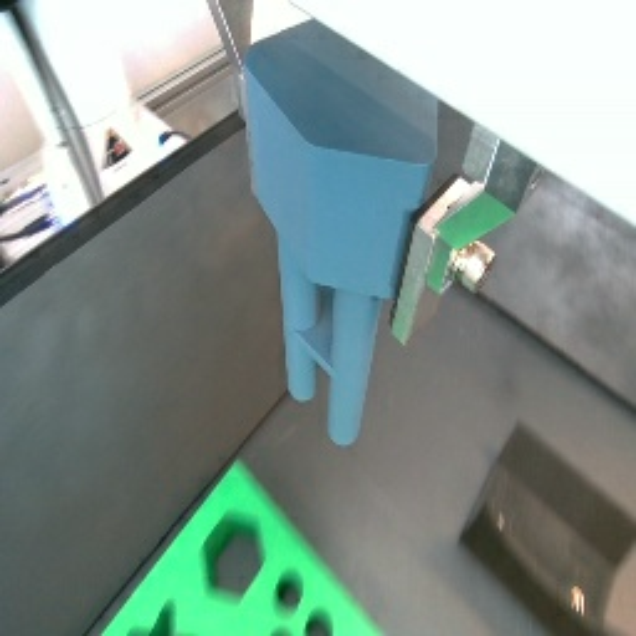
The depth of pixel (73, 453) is 32.8 cm.
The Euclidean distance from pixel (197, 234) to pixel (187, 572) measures 23.0 cm.
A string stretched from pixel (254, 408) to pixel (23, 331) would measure 21.4 cm.
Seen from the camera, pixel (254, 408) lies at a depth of 42.2 cm.
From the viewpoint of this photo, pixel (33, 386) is 31.2 cm away.
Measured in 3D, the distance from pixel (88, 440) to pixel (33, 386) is 5.5 cm.
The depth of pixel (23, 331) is 30.8 cm.
